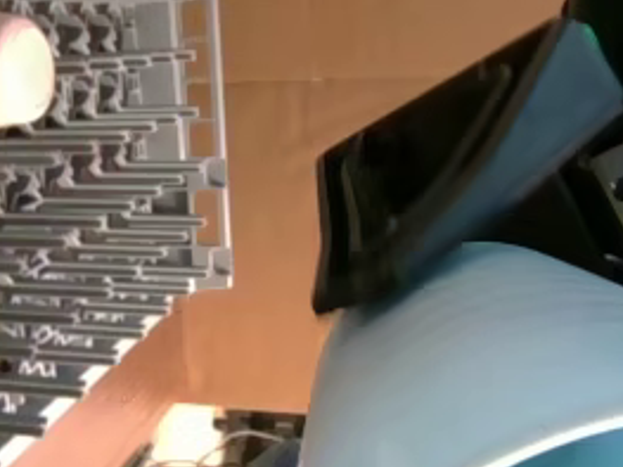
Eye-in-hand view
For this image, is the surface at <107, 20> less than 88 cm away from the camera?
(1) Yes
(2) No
(1) Yes
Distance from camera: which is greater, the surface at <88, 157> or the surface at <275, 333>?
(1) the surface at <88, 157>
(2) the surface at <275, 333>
(2) the surface at <275, 333>
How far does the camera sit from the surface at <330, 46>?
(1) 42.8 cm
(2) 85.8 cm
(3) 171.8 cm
(2) 85.8 cm
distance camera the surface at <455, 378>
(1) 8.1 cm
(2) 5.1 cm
(1) 8.1 cm
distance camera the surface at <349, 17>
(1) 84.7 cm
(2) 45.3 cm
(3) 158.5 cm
(1) 84.7 cm
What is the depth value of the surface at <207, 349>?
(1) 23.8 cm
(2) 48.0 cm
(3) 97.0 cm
(3) 97.0 cm
